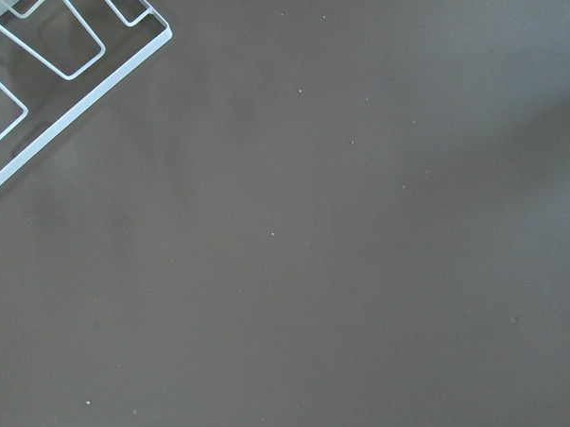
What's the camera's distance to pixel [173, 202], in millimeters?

382 millimeters

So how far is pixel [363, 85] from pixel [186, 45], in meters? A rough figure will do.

0.17 meters

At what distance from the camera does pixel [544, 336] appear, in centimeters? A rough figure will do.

37 centimeters

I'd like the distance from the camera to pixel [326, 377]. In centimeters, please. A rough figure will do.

36 centimeters

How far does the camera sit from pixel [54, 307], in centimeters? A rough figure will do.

37 centimeters

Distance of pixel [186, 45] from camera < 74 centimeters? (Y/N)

Y

